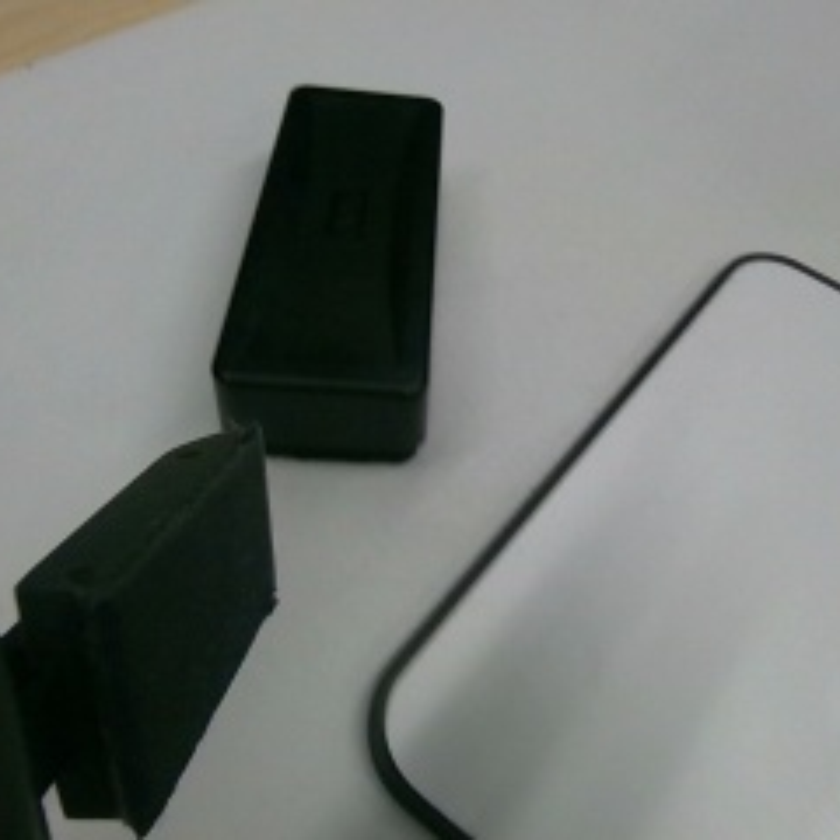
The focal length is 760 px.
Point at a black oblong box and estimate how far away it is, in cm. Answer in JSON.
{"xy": [323, 344], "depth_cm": 18.0}
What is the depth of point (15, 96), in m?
0.264
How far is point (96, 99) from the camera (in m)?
0.268
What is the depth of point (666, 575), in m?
0.180
